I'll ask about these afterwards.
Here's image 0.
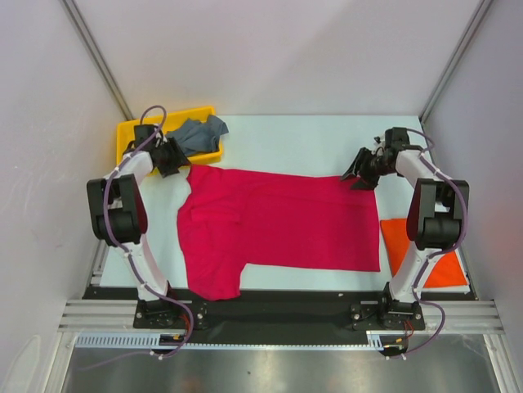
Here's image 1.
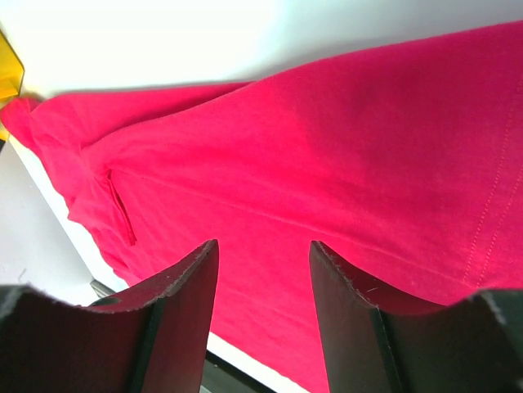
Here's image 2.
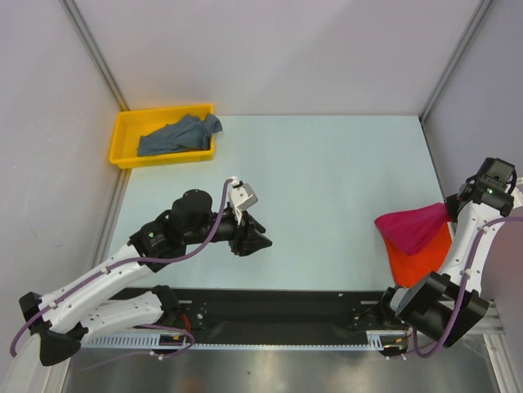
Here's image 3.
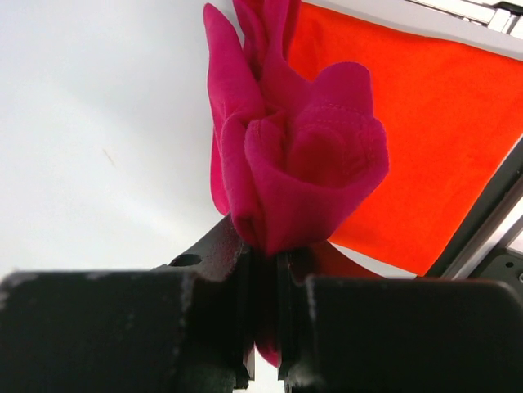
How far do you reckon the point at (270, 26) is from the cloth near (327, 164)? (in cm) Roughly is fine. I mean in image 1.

9

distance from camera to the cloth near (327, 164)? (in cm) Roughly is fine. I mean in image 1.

20

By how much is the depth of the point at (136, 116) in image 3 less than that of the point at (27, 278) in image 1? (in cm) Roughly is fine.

35

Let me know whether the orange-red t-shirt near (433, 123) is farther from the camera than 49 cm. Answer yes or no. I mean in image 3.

no

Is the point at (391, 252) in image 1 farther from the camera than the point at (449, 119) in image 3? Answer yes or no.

no

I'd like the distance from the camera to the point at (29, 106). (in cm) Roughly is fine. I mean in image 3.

44

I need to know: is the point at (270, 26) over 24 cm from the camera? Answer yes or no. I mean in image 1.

no

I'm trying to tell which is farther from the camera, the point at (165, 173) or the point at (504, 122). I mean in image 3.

point at (165, 173)

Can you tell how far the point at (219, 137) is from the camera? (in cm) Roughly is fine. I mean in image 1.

24

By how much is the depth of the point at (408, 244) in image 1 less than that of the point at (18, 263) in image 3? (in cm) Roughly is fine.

34

